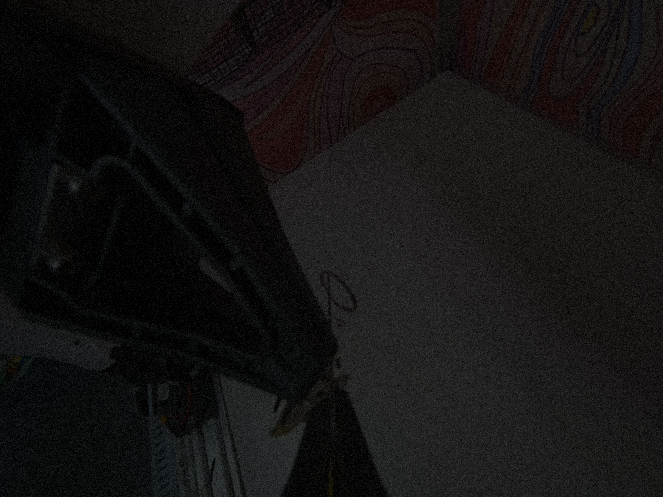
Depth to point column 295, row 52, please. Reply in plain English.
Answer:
About 532 millimetres.
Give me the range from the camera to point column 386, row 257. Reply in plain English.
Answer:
469 millimetres, roughly.
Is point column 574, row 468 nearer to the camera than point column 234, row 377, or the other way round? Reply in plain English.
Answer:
Point column 234, row 377.
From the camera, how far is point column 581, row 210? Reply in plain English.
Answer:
Roughly 418 millimetres from the viewpoint.
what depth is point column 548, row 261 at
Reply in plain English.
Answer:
Its depth is about 397 millimetres.
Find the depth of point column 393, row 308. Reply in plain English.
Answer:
424 millimetres.
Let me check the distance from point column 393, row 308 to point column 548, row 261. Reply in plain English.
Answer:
Around 225 millimetres.
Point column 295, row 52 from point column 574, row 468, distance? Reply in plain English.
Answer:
I'd say 695 millimetres.
